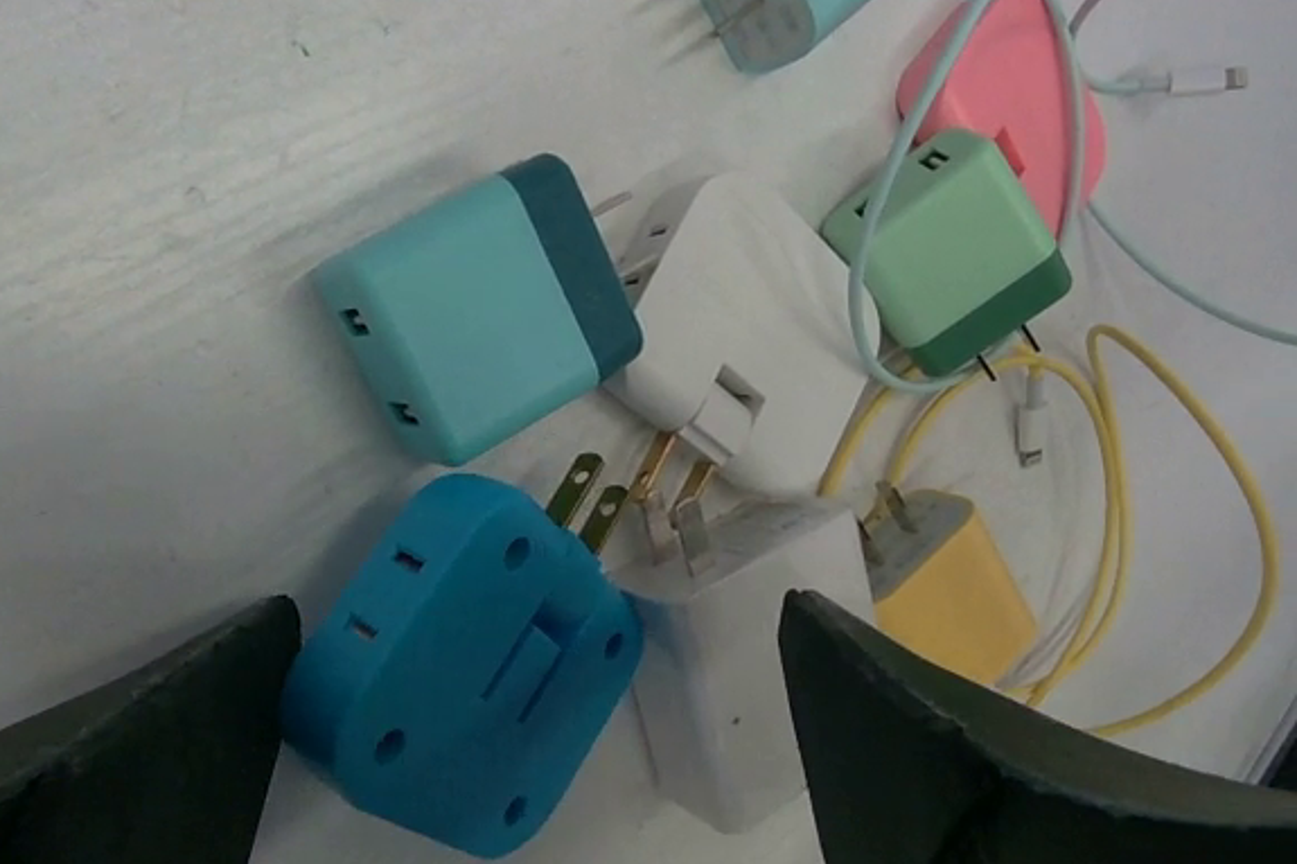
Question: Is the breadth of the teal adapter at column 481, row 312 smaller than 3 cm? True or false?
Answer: False.

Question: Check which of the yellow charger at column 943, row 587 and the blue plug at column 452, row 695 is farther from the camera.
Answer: yellow charger

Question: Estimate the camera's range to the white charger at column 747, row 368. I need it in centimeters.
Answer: 19

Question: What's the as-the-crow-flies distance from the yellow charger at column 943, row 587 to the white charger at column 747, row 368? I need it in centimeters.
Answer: 7

